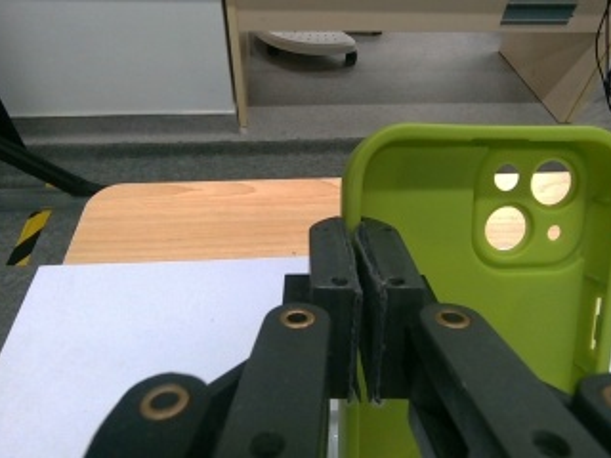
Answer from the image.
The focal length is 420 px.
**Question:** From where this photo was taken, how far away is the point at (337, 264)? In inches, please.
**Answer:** Estimated at 3.5 in.

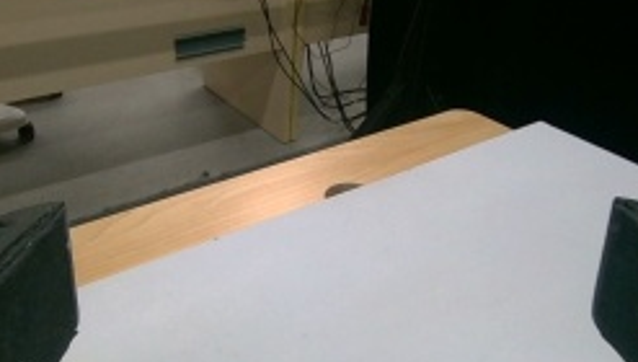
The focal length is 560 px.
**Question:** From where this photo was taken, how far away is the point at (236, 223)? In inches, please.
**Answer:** Estimated at 18.4 in.

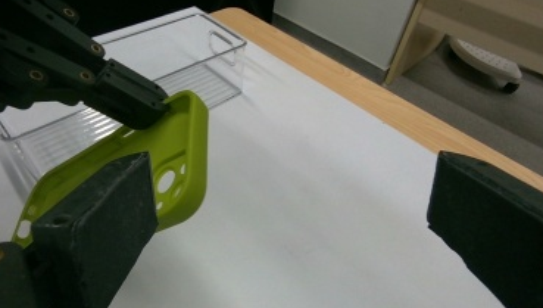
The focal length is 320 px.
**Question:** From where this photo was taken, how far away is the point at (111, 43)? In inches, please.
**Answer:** Estimated at 18.5 in.

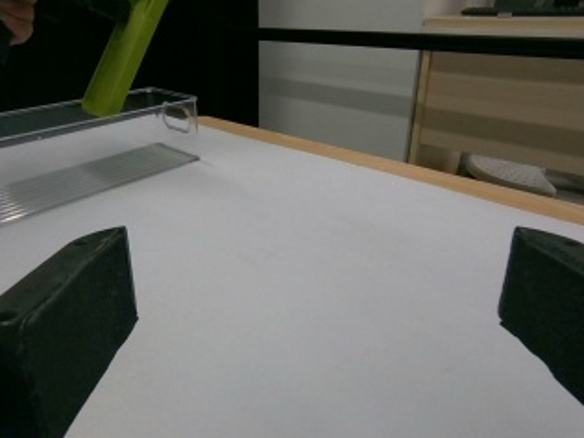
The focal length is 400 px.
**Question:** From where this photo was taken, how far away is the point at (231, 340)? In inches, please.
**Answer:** Estimated at 8.7 in.

